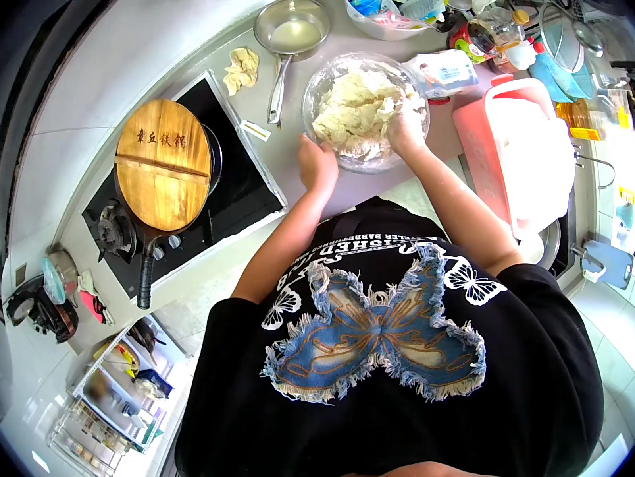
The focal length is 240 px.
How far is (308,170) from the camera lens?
435 mm

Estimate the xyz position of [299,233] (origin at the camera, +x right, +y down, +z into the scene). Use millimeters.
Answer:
(-27, -8, 383)

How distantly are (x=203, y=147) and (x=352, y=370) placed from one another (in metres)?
0.461

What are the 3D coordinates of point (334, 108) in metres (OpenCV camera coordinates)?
(0.035, -0.273, 0.459)

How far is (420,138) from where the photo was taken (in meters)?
0.359

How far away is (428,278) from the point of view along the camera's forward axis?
20.2cm

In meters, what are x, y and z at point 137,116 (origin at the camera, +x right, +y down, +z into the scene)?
(-0.425, -0.285, 0.403)

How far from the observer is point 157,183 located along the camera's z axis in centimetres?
46.8

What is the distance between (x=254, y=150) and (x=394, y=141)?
0.369 metres

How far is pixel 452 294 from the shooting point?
17.7 centimetres

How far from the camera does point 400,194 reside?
1419 millimetres

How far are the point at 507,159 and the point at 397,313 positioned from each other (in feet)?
1.451

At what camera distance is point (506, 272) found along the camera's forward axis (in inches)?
8.88

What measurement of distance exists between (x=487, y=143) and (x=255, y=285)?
0.534m

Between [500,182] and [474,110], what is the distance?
167mm

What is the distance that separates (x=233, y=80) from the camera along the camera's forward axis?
488 millimetres

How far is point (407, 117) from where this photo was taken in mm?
355
